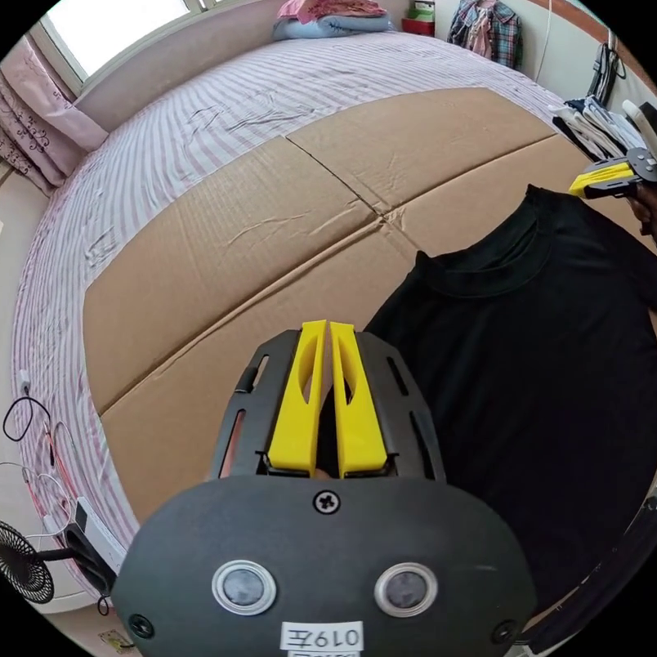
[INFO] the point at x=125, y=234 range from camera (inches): 15.5
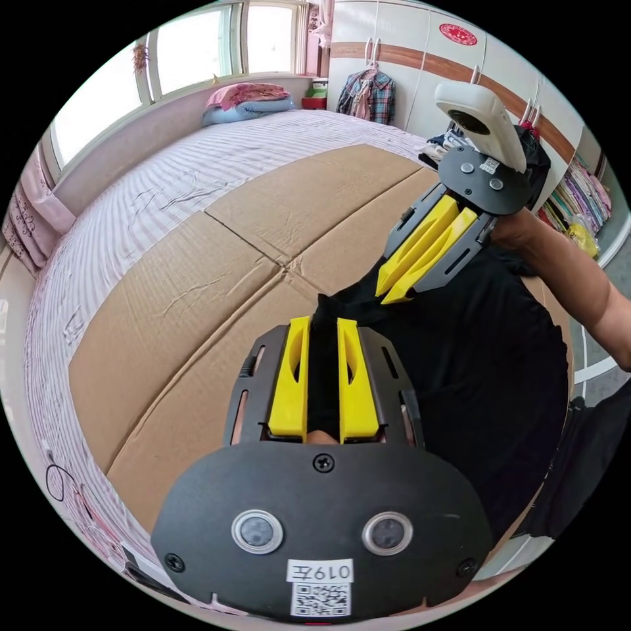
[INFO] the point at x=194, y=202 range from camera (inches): 16.7
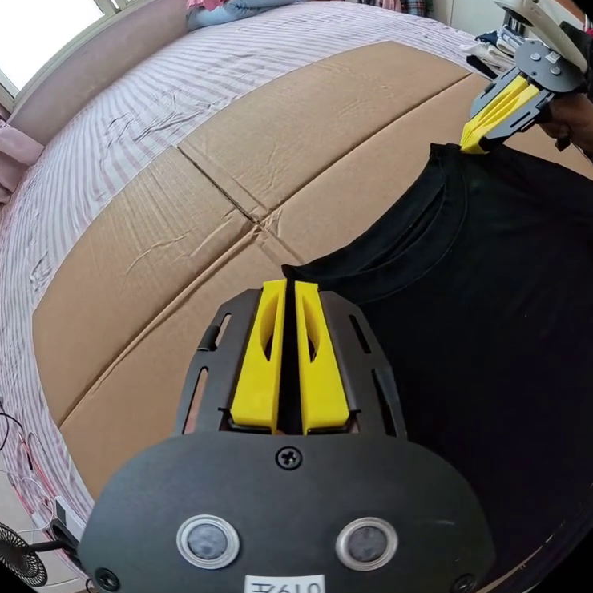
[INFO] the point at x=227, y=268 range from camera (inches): 10.5
